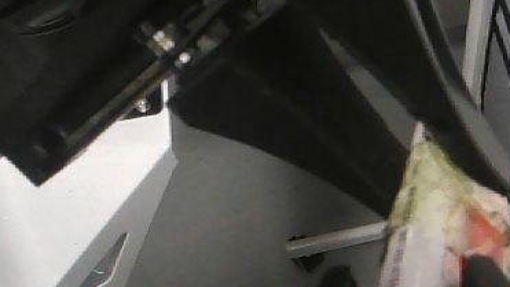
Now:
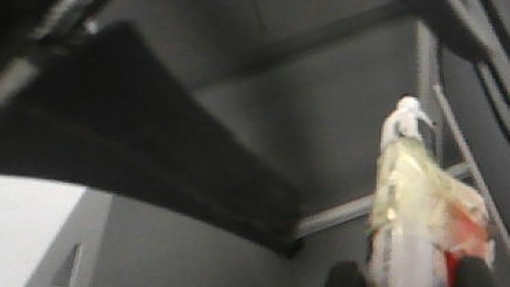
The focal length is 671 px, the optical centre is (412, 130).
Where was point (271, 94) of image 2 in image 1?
hidden
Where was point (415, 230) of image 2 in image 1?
moved
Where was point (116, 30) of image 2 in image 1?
moved
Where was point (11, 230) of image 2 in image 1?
[67, 211]
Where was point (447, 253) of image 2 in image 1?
moved
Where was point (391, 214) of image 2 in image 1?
moved
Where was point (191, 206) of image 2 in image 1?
moved
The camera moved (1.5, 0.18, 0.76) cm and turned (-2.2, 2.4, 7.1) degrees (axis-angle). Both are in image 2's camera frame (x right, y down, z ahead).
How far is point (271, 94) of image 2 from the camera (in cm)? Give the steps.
Match in image 1: hidden, so can't triangulate
Depth by eye ~ 137.3 cm
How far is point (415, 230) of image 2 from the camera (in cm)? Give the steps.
Match in image 1: it moved, so can't triangulate
Depth by eye ~ 12.4 cm
